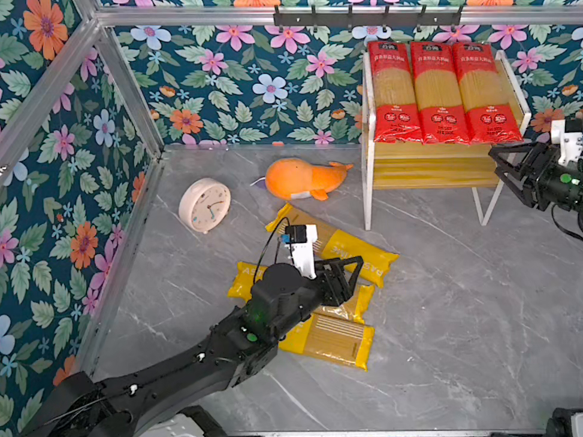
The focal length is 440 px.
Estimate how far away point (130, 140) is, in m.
1.16
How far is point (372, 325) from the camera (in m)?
0.91
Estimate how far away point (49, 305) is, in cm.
85.0
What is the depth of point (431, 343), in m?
0.89
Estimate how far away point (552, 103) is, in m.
1.16
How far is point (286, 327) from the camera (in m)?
0.67
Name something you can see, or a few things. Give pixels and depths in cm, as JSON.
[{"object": "red spaghetti bag under", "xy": [437, 78], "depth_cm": 85.0}, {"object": "red spaghetti bag front", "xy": [397, 120], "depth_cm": 77.2}, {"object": "orange plush whale toy", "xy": [286, 178], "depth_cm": 107.5}, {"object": "round pink alarm clock", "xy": [205, 204], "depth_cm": 101.7}, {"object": "black hook rail", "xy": [313, 21], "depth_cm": 93.3}]
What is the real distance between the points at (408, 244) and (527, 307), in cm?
28.7
